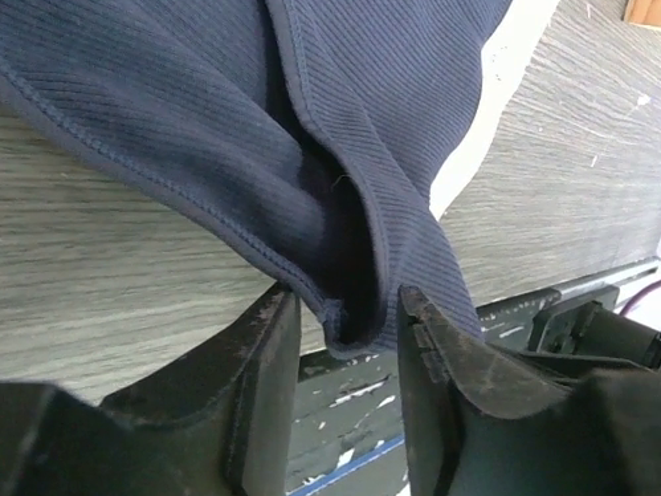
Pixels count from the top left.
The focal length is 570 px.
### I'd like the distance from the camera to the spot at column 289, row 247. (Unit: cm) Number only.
15.5

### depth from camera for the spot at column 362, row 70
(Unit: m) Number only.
0.180

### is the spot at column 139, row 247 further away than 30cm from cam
no

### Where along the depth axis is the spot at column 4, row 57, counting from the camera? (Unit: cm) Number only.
10.9

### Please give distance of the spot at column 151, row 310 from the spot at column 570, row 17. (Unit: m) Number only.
0.260

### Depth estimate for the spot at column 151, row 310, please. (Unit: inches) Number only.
6.5

